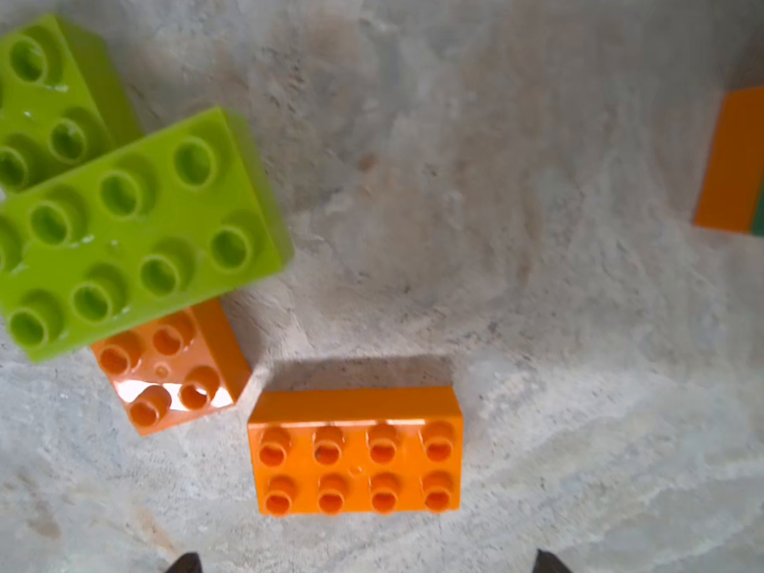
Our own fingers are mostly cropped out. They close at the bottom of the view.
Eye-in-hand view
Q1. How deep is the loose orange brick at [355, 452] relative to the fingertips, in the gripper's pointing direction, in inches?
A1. About 1.5 in.

